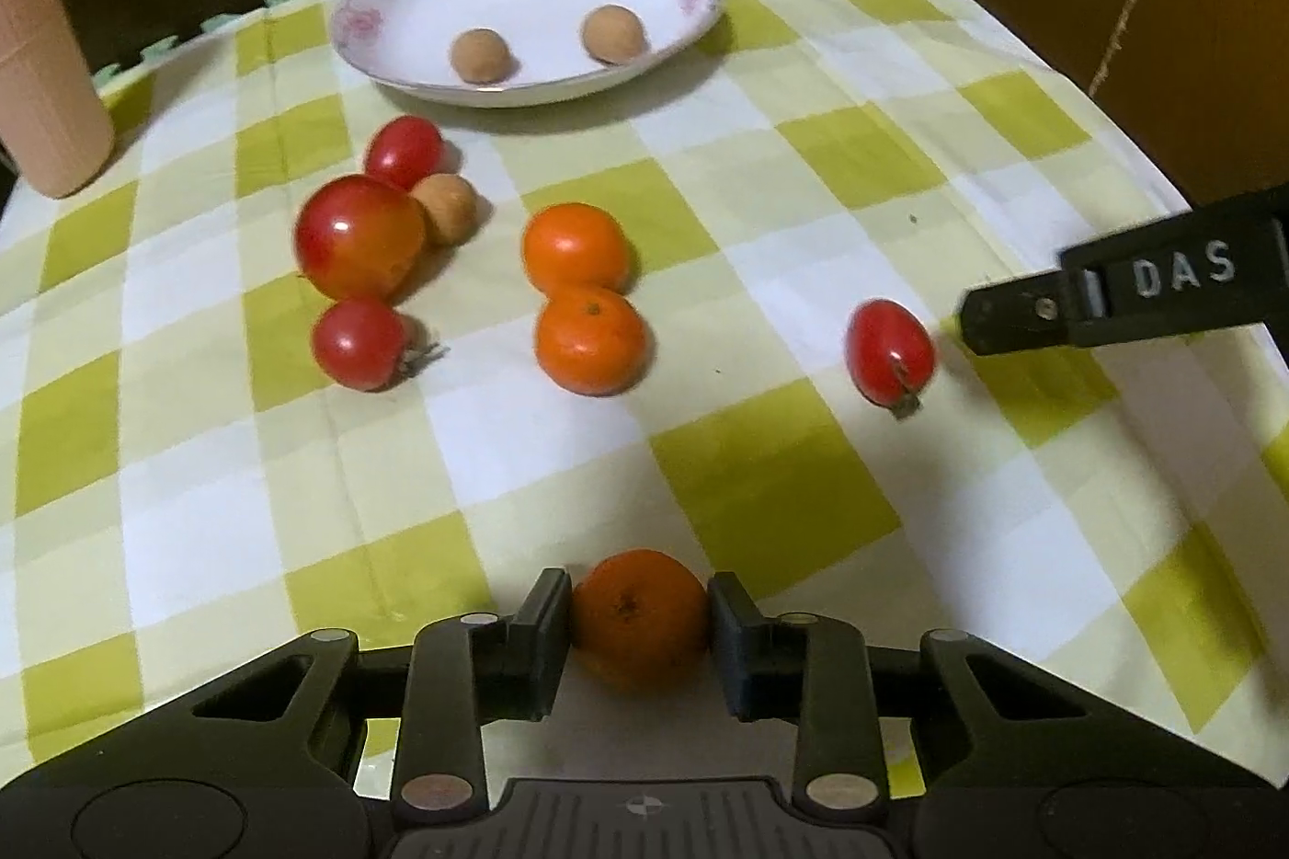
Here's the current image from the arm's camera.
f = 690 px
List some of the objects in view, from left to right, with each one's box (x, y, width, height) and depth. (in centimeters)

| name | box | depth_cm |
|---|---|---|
| red cherry tomato | [294, 175, 133, 126] | 19.2 |
| red cherry tomato | [311, 299, 98, 92] | 18.7 |
| red cherry tomato | [364, 116, 80, 75] | 22.6 |
| brown round nut | [409, 172, 68, 74] | 21.9 |
| brown round nut | [450, 29, 65, 57] | 25.5 |
| brown round nut | [581, 5, 67, 59] | 25.5 |
| red cherry tomato | [845, 300, 92, 118] | 19.3 |

